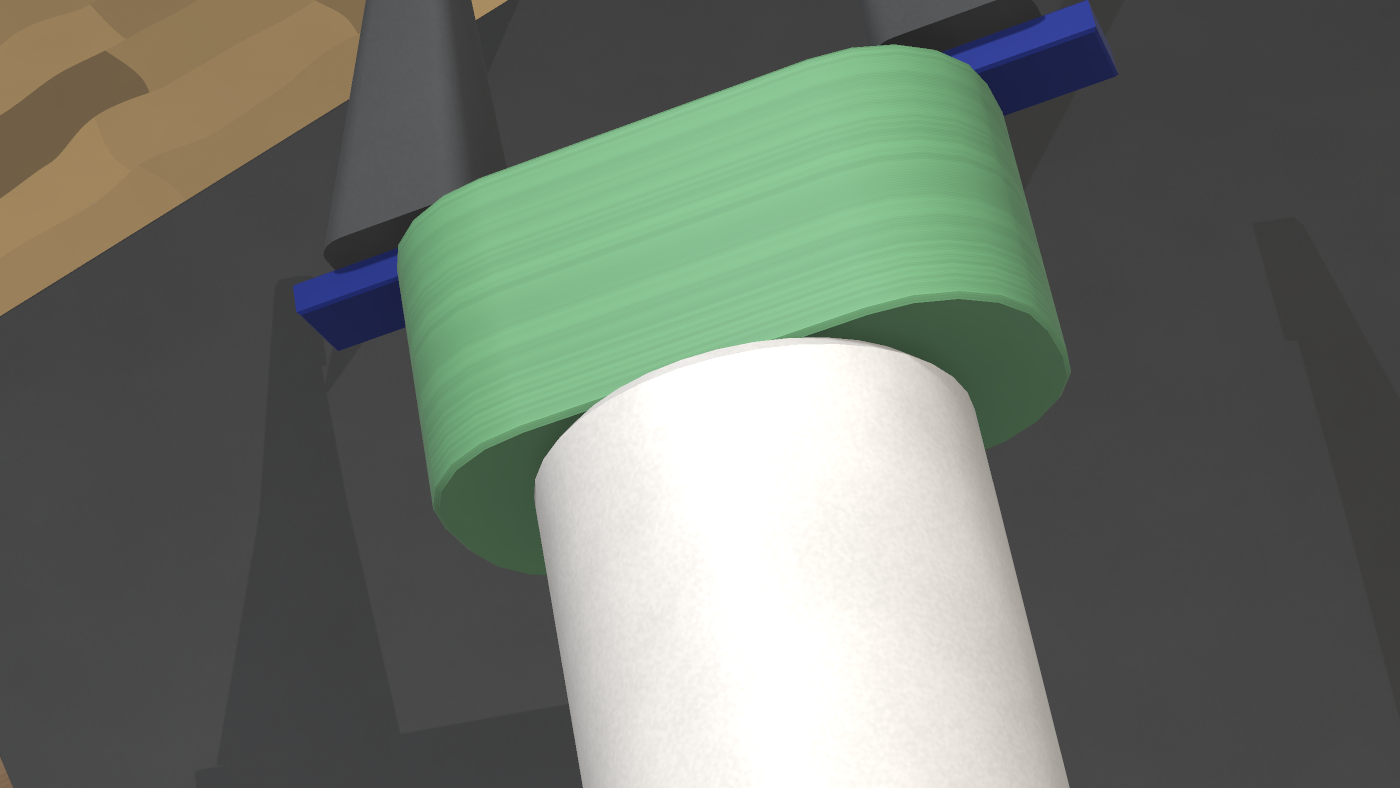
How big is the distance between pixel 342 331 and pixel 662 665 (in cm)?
11.0

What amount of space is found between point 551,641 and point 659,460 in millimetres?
266

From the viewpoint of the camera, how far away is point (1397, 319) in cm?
74.9

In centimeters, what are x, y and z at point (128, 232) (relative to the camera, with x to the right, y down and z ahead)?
(-32.5, -9.2, 180.6)

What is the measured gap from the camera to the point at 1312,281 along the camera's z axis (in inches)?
29.75

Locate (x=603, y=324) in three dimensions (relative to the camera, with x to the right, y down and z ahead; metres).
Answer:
(-0.014, -0.010, 0.463)

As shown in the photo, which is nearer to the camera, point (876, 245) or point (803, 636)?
point (803, 636)

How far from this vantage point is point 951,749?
0.42 metres

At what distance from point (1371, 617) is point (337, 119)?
282 mm

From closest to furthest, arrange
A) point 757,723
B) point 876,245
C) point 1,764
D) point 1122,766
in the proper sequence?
point 757,723, point 876,245, point 1,764, point 1122,766

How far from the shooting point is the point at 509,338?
18.43 inches

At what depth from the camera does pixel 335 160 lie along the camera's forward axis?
785 mm

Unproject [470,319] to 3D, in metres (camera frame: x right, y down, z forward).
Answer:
(-0.034, -0.011, 0.473)

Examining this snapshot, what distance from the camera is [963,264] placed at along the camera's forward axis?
0.45m

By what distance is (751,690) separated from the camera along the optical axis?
42.2cm

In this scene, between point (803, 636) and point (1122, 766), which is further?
point (1122, 766)

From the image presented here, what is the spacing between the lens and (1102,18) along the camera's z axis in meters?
0.81

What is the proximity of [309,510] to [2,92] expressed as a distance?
1.21 meters

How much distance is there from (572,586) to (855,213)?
2.64 inches

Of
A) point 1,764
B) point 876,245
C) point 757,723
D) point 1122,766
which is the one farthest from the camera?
point 1122,766

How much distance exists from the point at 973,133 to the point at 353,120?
107mm

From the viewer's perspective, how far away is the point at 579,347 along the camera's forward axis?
1.519 feet
